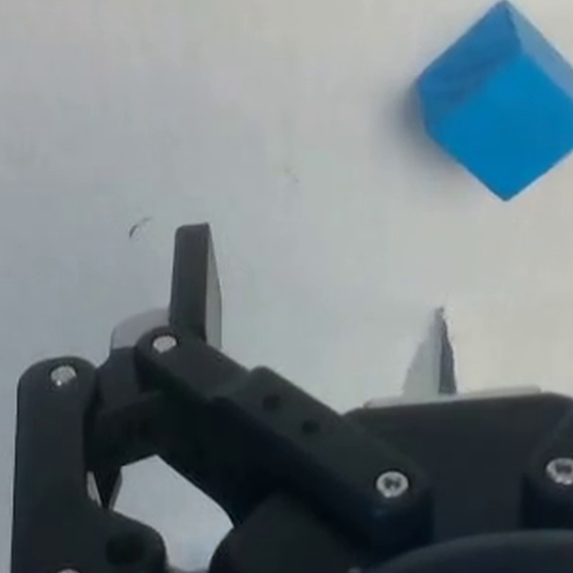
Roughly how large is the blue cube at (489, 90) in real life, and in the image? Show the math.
True span ≈ 6.8 cm
Opposite edges: (449, 45), (555, 162)
Apparent span = √((555 - 449)² + (162 - 45)²) = 158 px
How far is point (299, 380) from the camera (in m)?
0.603
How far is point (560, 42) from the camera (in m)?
0.482
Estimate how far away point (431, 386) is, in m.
0.606
